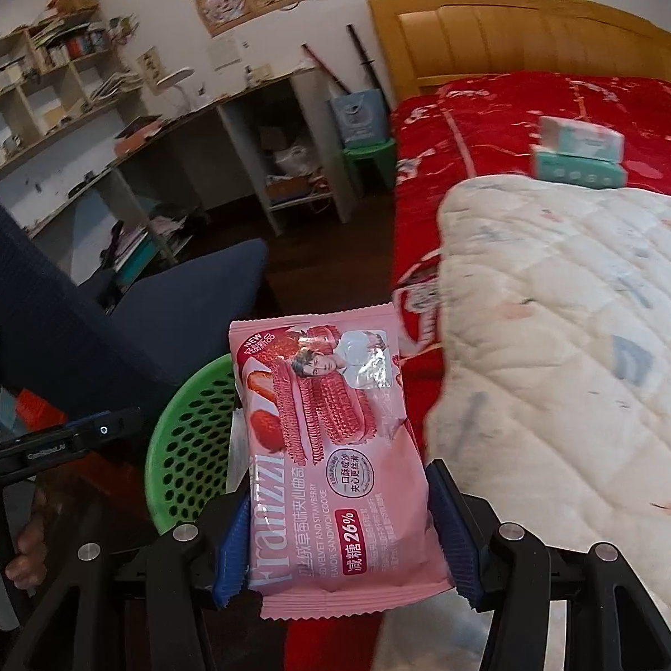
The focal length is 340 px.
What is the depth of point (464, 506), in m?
0.087
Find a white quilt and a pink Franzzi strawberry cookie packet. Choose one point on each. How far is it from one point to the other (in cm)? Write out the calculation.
White quilt: at (580, 412), depth ≈ 17.4 cm
Pink Franzzi strawberry cookie packet: at (344, 538), depth ≈ 8.9 cm
Offset in the image plane ≈ 14.6 cm
Depth offset = 17.4 - 8.9 = 8.5 cm
Total distance = sqrt(offset in the image plane^2 + depth offset^2) = sqrt(14.6^2 + 8.5^2) = 16.9 cm
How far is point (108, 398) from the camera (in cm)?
42.2
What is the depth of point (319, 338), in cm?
13.7
